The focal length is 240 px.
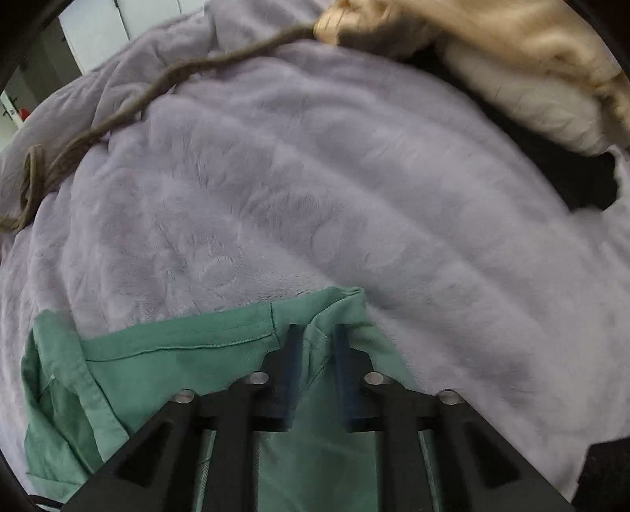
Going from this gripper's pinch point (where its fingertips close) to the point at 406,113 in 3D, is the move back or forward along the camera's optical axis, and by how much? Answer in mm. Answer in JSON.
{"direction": "forward", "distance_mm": 42}

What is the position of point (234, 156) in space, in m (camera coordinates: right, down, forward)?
(-0.057, -0.078, 0.152)

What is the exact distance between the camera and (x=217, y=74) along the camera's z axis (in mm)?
215

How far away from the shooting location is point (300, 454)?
91 mm

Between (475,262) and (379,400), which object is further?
(475,262)

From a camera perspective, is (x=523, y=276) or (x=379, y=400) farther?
(x=523, y=276)

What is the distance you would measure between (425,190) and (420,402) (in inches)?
5.09

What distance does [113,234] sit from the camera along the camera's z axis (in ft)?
0.43

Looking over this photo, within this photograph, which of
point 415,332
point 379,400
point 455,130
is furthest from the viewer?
point 455,130

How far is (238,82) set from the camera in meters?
0.20

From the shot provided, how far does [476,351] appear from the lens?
112 mm

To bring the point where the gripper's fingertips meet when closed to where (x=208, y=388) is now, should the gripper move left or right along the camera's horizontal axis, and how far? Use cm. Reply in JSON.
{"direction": "left", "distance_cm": 5.3}

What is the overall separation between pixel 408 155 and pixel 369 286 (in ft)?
0.34

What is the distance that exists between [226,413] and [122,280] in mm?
118

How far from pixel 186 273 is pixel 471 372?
17.1 centimetres

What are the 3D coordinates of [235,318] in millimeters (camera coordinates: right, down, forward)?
(-39, 25, 113)

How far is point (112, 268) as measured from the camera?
4.78 inches

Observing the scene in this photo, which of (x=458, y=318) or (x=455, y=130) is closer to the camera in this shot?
(x=458, y=318)

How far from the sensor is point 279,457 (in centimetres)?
9.0

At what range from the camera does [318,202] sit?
0.14m

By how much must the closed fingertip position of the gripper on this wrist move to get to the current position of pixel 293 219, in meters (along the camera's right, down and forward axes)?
(-0.012, -0.062, 0.005)

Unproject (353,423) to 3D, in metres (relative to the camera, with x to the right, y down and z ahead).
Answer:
(0.012, 0.049, 0.065)

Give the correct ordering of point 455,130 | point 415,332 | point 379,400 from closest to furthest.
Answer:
point 379,400 < point 415,332 < point 455,130

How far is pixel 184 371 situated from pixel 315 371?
67 millimetres

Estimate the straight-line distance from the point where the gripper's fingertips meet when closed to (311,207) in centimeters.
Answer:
7.0

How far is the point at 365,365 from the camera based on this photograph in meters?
0.09

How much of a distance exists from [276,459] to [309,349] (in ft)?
0.20
